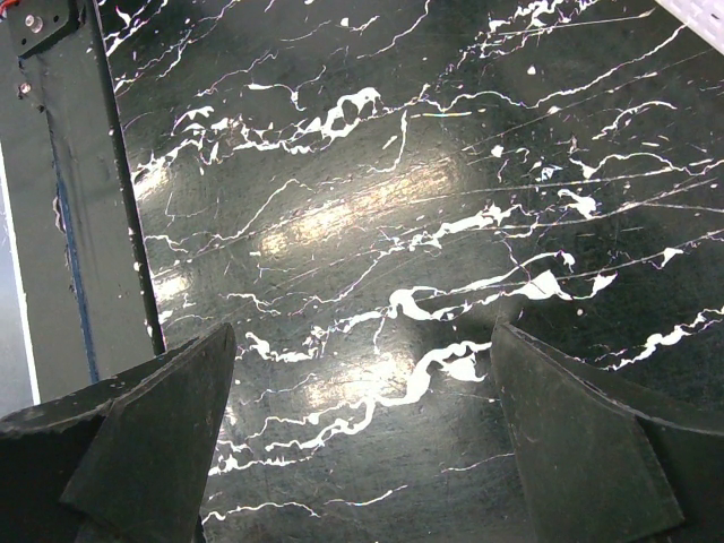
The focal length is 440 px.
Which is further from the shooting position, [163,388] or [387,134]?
[387,134]

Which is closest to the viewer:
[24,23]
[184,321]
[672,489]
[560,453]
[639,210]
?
[672,489]

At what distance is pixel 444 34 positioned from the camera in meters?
0.266

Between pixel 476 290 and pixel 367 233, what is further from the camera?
pixel 367 233

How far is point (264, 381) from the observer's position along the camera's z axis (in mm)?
289

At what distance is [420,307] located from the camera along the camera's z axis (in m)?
0.259

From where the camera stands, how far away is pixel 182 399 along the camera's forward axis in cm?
10.7

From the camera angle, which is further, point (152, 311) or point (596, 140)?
point (152, 311)

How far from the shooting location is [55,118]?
1.214 feet

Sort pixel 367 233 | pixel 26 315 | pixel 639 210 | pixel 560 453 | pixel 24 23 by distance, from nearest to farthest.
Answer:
1. pixel 560 453
2. pixel 639 210
3. pixel 367 233
4. pixel 26 315
5. pixel 24 23

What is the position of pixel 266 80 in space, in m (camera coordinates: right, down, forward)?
(-0.070, -0.136, 0.307)

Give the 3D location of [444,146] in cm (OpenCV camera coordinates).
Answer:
(4.6, -7.7, 26.1)

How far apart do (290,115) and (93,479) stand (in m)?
0.266

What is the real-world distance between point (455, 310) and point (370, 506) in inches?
4.95

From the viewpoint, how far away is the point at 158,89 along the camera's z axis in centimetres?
33.9

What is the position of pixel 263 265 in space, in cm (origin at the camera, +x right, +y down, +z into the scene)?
(-6.9, -0.7, 29.6)

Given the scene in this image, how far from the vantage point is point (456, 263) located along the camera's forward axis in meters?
0.254

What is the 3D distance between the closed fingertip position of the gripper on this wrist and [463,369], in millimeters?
118

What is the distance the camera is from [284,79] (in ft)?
0.990

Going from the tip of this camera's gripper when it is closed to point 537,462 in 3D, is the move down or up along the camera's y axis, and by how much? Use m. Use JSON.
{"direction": "down", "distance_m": 0.027}

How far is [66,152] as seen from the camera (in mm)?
363

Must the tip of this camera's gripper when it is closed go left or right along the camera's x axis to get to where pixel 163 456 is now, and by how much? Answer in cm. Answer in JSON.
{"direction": "left", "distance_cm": 4.3}

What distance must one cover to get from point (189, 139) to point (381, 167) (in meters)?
0.153

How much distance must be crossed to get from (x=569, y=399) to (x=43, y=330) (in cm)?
40.2

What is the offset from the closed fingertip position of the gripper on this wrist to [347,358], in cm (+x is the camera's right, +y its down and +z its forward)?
(-1.0, 3.1, 12.2)

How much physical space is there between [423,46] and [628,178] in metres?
0.142

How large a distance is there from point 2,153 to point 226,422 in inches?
12.62
